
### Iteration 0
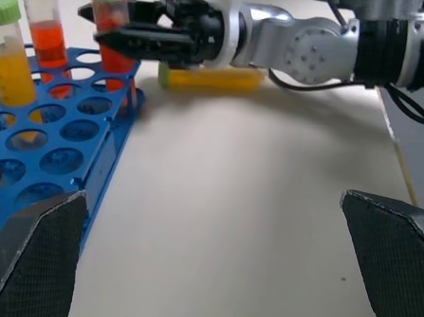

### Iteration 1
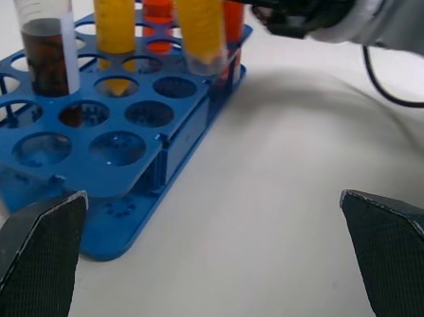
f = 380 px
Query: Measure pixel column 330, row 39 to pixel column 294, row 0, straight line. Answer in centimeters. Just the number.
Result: 5.5
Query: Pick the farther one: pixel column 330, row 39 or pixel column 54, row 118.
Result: pixel column 330, row 39
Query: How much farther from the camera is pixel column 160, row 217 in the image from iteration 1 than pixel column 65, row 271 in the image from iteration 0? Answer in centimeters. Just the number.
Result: 13.7
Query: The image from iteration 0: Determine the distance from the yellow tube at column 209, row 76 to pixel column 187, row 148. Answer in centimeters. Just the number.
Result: 11.4
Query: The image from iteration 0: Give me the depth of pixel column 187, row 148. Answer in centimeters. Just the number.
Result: 32.9
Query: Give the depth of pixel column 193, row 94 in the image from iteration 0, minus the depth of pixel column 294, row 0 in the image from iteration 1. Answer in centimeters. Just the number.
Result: 18.5
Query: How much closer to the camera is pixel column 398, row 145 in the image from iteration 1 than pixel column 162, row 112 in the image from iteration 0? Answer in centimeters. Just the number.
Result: 6.6
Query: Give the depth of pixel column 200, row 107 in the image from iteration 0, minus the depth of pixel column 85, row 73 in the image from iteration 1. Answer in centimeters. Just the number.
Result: 14.0
